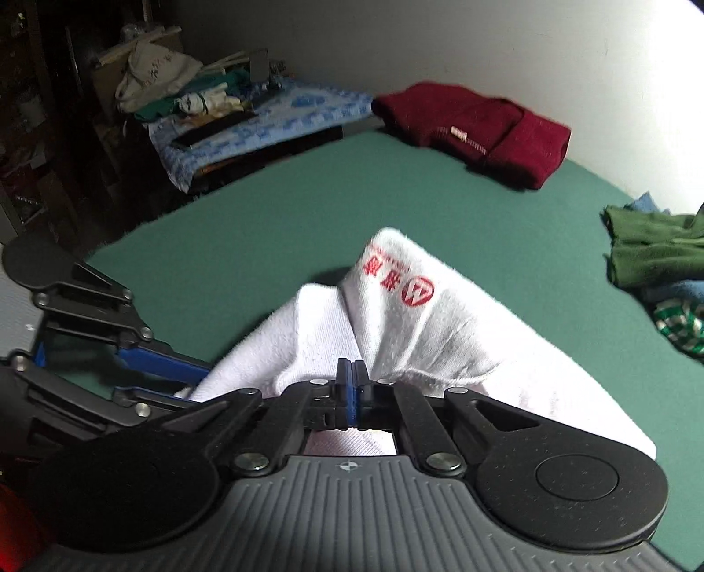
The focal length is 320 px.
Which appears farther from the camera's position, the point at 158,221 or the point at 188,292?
the point at 158,221

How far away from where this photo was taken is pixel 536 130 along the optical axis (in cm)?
36.0

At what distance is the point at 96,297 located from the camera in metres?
0.138

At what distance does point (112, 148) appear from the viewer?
36.00 inches

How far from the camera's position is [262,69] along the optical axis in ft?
2.034

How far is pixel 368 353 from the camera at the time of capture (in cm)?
18.2

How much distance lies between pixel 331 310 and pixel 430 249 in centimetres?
13.4

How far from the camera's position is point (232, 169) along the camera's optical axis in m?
0.501

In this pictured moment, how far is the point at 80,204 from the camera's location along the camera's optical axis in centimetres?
113.7

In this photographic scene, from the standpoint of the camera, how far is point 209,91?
2.006ft

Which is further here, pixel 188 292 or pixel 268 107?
pixel 268 107

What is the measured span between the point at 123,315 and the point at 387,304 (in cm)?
15.0

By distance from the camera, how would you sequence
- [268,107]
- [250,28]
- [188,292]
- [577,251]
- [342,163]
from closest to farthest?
[188,292] → [577,251] → [342,163] → [268,107] → [250,28]

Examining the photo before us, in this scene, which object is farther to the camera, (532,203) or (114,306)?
(532,203)

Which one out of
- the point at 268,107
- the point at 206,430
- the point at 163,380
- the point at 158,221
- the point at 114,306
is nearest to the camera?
the point at 206,430

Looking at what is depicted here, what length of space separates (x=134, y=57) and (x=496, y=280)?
1.238 metres

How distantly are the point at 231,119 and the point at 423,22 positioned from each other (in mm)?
443

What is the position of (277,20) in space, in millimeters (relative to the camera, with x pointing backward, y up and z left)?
(-760, 827, 226)

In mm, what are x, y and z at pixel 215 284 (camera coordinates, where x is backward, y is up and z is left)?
(-265, 1, 115)

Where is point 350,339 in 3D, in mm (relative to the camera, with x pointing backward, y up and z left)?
(-189, -31, -1)

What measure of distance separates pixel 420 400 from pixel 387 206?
0.907 feet

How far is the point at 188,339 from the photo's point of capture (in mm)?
227

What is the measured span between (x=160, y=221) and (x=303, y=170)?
0.186 m
